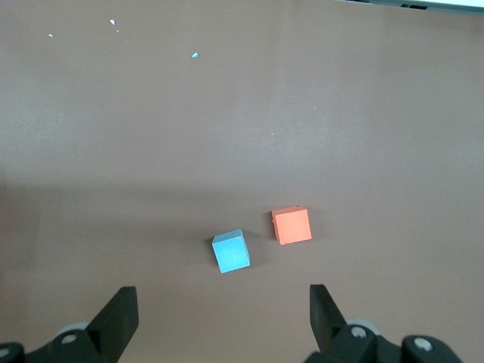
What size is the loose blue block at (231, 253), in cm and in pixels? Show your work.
True size: about 7.3 cm
Endpoints: (225, 233), (236, 269)
Size in pixels = sqrt((236 - 225)^2 + (269 - 233)^2) = 38 px
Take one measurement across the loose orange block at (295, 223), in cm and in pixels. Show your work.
True size: about 6.8 cm
Endpoints: (274, 228), (309, 221)
Size in pixels = sqrt((309 - 274)^2 + (228 - 221)^2) = 36 px
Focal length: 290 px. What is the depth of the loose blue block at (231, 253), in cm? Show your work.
Depth = focal length * true size / size in pixels = 290 * 7.3 / 38 = 55.7 cm
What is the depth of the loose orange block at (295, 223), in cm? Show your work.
Depth = focal length * true size / size in pixels = 290 * 6.8 / 36 = 54.8 cm
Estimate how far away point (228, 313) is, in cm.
62.9
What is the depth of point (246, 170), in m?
0.607
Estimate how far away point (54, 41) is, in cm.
58.0
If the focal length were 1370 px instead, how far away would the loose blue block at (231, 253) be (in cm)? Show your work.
Depth = focal length * true size / size in pixels = 1370 * 7.3 / 38 = 263.2 cm
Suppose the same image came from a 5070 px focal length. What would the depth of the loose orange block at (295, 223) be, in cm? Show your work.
Depth = focal length * true size / size in pixels = 5070 * 6.8 / 36 = 957.7 cm
